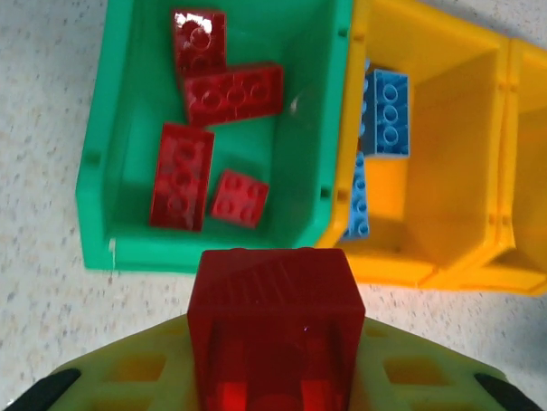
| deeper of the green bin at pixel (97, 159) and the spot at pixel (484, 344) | the spot at pixel (484, 344) |
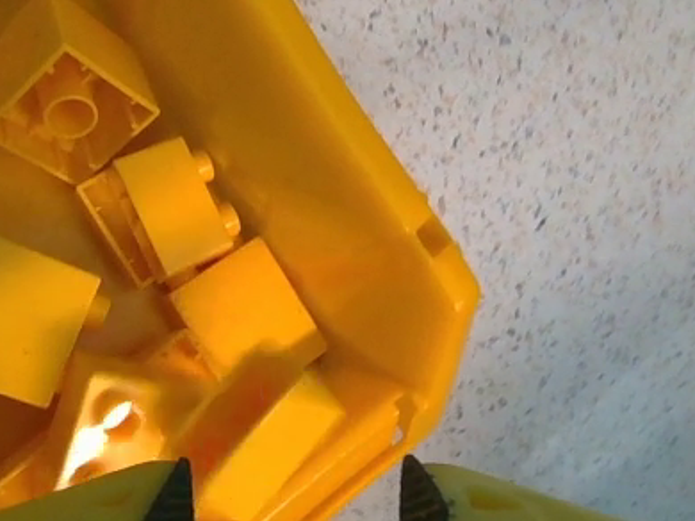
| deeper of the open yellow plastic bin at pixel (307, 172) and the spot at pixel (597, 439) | the spot at pixel (597, 439) |
